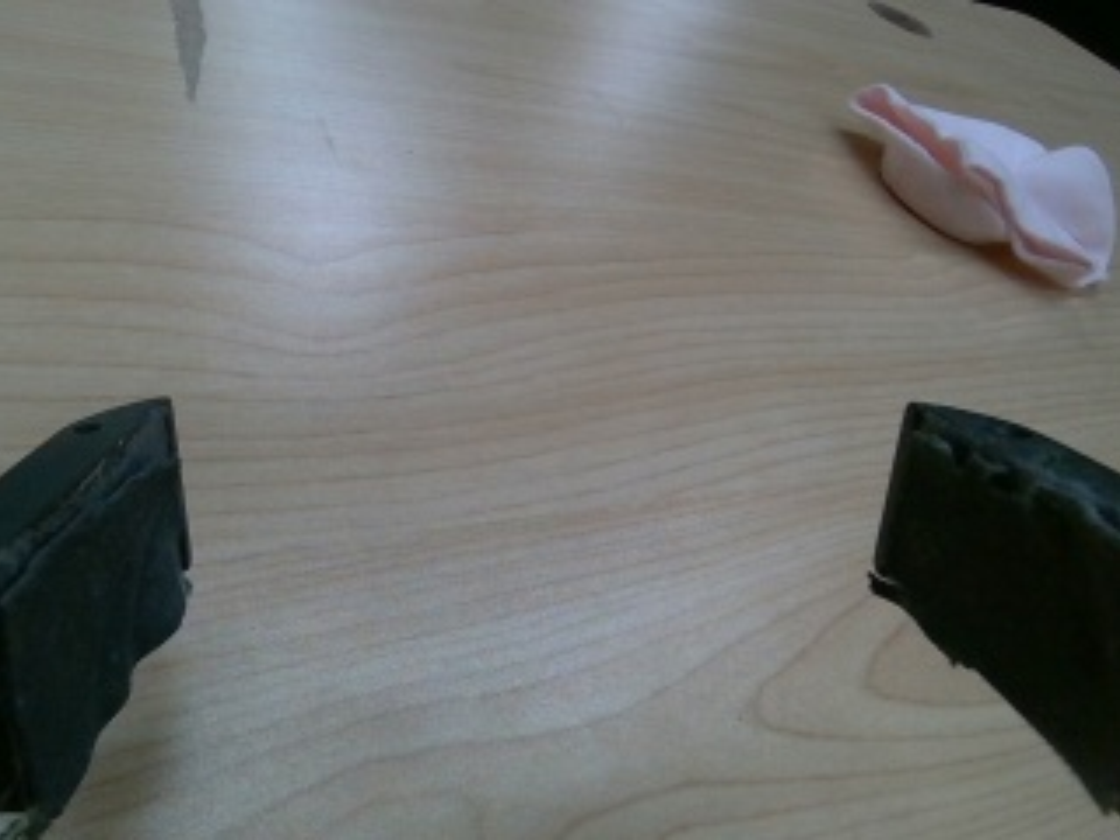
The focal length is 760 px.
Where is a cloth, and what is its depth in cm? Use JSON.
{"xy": [999, 190], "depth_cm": 26.7}
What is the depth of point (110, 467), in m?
0.075
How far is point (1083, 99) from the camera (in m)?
0.510
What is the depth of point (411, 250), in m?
0.186
